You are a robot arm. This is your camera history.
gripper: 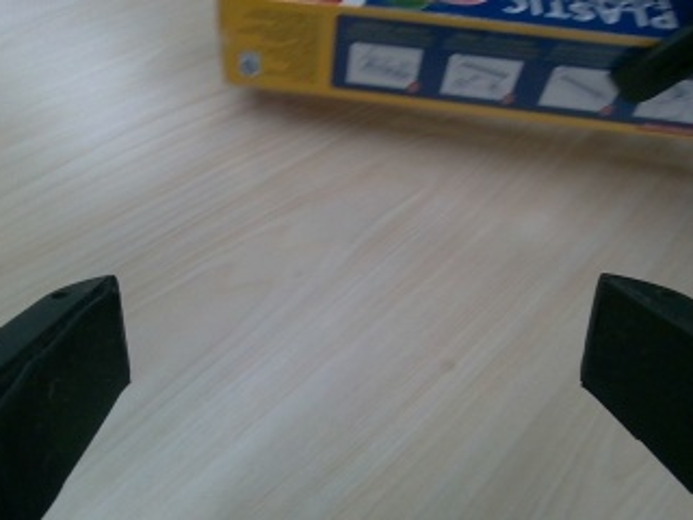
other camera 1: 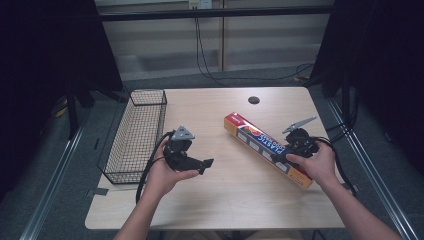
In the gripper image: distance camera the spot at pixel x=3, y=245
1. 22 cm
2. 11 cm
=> 1.
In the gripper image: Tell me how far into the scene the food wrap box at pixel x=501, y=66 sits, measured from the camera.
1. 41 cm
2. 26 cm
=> 2.
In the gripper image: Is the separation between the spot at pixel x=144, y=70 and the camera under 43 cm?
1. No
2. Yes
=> 2.
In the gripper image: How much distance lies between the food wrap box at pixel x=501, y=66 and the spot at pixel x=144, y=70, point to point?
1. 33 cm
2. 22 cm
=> 2.
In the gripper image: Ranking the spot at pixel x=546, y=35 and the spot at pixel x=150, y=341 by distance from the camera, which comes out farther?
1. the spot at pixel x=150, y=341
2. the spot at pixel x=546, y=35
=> 2.
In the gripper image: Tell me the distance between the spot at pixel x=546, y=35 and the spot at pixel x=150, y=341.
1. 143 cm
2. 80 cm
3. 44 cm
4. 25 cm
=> 4.
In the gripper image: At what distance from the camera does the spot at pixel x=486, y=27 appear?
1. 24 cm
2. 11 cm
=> 1.
